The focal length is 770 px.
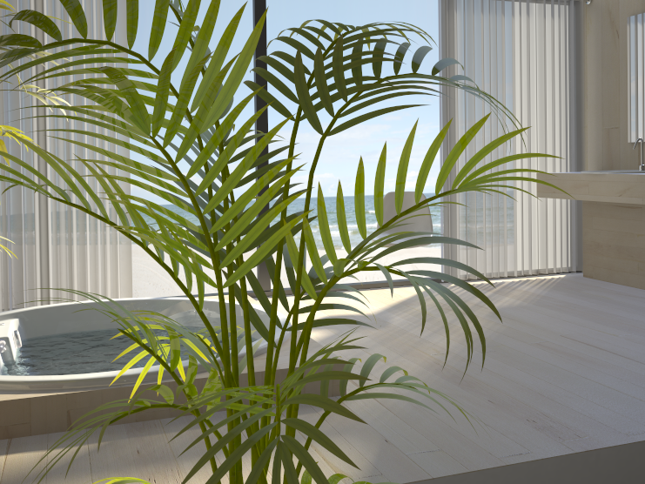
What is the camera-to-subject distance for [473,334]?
3.87m

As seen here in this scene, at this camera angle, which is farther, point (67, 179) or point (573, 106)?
point (573, 106)

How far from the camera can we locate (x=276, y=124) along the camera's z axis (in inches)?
603

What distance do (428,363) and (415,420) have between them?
740mm

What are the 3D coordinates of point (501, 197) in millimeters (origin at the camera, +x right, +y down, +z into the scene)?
(1285, -320, 5467)

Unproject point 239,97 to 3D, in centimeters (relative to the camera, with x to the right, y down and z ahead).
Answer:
(-164, -285, 1512)

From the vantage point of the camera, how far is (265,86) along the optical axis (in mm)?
4947

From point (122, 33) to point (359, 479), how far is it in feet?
10.8

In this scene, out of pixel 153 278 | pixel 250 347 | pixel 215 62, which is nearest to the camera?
pixel 215 62

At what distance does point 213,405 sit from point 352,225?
14.6 m

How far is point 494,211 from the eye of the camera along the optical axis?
5.45 m

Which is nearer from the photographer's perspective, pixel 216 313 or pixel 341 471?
pixel 341 471

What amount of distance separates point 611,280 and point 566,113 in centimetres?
125

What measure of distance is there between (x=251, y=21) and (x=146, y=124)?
14752 millimetres

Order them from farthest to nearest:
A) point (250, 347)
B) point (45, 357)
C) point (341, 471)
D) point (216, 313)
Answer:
1. point (216, 313)
2. point (45, 357)
3. point (341, 471)
4. point (250, 347)

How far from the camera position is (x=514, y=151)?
543cm

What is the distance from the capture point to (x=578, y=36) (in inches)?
218

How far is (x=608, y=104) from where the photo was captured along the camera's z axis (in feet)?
17.8

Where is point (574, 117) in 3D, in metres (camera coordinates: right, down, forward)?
(1.86, -0.92, 5.57)

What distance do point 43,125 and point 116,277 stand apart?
97 centimetres

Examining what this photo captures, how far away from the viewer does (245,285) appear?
132 centimetres

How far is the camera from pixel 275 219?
1550cm

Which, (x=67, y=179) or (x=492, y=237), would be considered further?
(x=492, y=237)
